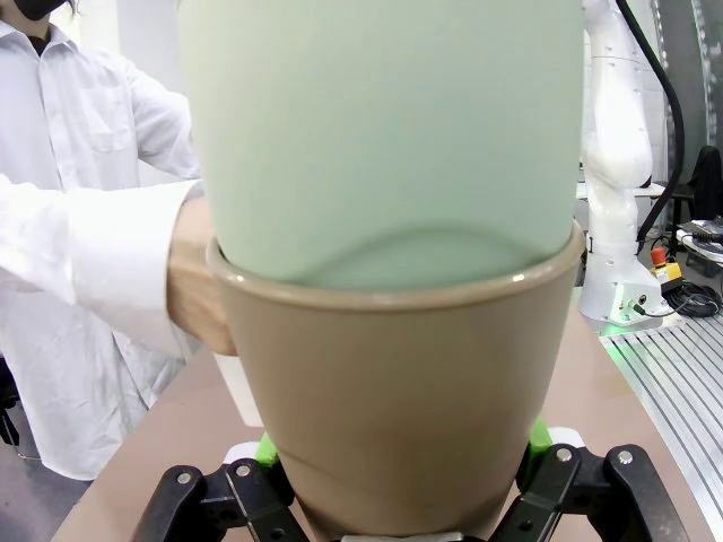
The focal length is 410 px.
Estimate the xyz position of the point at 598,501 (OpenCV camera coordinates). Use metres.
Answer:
(0.060, 0.057, 0.081)

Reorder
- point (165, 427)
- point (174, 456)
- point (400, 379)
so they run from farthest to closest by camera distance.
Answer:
point (165, 427) → point (174, 456) → point (400, 379)

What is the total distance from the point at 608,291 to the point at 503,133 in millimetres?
858

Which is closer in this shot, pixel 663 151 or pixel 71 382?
pixel 71 382

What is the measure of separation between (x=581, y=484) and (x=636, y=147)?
2.349 feet

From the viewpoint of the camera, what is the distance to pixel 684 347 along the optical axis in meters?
0.630

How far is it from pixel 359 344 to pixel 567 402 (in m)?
0.419

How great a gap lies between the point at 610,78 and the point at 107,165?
85.6 cm

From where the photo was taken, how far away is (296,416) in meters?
0.075

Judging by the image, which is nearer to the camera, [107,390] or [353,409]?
[353,409]

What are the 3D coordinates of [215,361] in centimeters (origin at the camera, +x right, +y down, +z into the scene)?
(-22.1, 12.6, 58.0)

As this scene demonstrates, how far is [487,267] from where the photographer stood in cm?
6.1

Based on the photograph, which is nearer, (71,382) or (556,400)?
(556,400)

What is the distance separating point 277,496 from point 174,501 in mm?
25

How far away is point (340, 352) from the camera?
63 millimetres

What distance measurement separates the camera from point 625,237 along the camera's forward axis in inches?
27.92

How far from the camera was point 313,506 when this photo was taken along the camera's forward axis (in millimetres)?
92

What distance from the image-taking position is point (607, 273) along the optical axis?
747 mm

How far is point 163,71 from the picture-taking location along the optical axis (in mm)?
1781

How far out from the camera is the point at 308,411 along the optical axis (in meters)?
0.072

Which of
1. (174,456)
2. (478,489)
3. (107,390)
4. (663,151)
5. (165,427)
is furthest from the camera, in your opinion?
(663,151)

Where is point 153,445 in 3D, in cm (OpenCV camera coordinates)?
(-24.6, 19.7, 41.0)

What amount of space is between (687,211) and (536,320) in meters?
3.325
